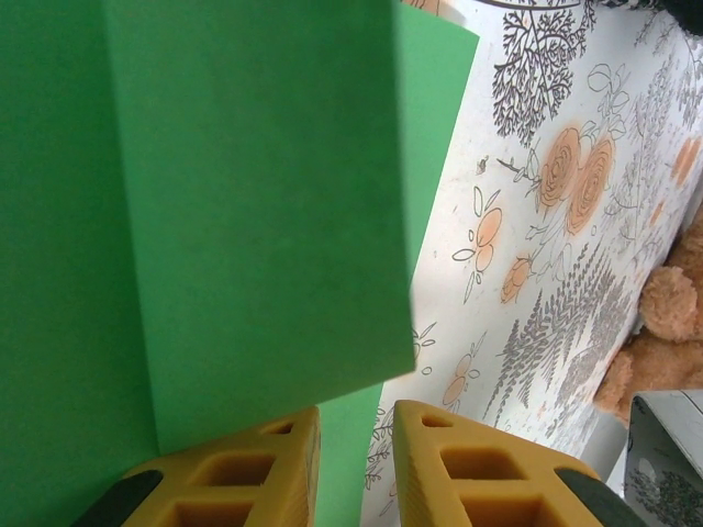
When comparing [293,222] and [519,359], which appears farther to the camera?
[519,359]

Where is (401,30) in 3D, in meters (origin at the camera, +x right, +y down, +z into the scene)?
(0.009, -0.038, 0.070)

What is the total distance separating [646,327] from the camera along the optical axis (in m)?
0.455

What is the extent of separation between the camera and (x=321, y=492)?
0.359 ft

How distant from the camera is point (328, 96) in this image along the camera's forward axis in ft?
0.197

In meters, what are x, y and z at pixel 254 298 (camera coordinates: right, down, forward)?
(-0.014, 0.005, 0.065)

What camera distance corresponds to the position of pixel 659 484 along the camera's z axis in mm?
104

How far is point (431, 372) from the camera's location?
0.130 metres

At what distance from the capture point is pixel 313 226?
0.214 ft

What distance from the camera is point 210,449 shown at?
0.234 feet

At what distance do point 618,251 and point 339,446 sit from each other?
0.756 ft

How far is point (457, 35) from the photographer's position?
8.1 centimetres

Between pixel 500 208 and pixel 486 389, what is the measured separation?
86 mm

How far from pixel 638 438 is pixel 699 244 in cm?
39.9

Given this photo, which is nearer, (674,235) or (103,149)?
(103,149)

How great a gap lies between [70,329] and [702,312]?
506mm

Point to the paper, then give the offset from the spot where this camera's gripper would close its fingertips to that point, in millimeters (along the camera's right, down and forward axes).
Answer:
(242,198), offset (-16, -44, -35)

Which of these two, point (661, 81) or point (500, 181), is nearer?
point (500, 181)
